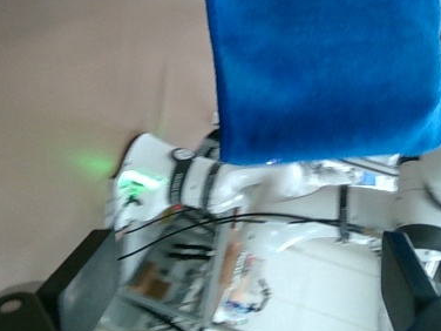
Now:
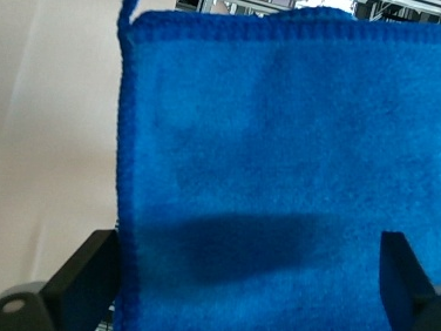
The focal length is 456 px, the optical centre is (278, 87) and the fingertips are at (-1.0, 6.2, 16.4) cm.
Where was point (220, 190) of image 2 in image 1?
[265, 26]
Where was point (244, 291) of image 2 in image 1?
[284, 85]
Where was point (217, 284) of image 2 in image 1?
[268, 80]
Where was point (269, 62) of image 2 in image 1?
out of view
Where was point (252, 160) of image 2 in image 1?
[281, 7]
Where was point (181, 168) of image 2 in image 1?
[242, 15]
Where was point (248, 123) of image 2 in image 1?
out of view
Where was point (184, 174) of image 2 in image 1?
[244, 18]
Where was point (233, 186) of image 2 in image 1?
[272, 23]
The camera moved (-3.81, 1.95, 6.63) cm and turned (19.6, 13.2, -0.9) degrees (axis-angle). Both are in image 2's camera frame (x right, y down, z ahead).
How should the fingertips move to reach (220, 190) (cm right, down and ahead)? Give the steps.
Same point in image 1: (265, 26)
Lens distortion: small
Corrected for the turn = (265, 26) rotated by (-19.6, -13.2, 0.9) degrees = (155, 184)
Parallax in x = 155 − 220 = -65 px
Pixels from centre = 155 − 278 = -123 px
Depth = (focal length × move right − pixels from centre × move ahead) ÷ parallax = (456 × (-3.81) − (-123) × 6.63) ÷ (-65) = (-1737.36 − (-815.49)) ÷ (-65) = -921.87 ÷ (-65) = 14.2 cm
Right of the camera = (x − centre x) × depth ÷ focal length = (220 − 278) × 14.2 ÷ 456 = -1.8 cm
Down from the camera = (y − centre y) × depth ÷ focal length = (190 − 87) × 14.2 ÷ 456 = 3.2 cm
From the fingertips = (right, down, depth) − fingertips = (-1.8, 3.2, 14.2) − (-1.0, 6.2, 16.4) = (-0.8, -3.0, -2.2) cm
Between the fingers? no
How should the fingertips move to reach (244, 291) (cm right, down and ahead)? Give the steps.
Same point in image 1: (284, 85)
Lens distortion: small
Corrected for the turn = (284, 85) rotated by (-19.6, -13.2, 0.9) degrees = (172, 249)
Parallax in x = 172 − 244 = -72 px
Pixels from centre = 172 − 278 = -106 px
Depth = (focal length × move right − pixels from centre × move ahead) ÷ parallax = (456 × (-3.81) − (-106) × 6.63) ÷ (-72) = (-1737.36 − (-702.78)) ÷ (-72) = -1034.58 ÷ (-72) = 14.4 cm
Right of the camera = (x − centre x) × depth ÷ focal length = (244 − 278) × 14.4 ÷ 456 = -1.1 cm
Down from the camera = (y − centre y) × depth ÷ focal length = (291 − 87) × 14.4 ÷ 456 = 6.4 cm
From the fingertips = (right, down, depth) − fingertips = (-1.1, 6.4, 14.4) − (-1.0, 6.2, 16.4) = (-0.1, 0.2, -2.0) cm
Between the fingers? yes
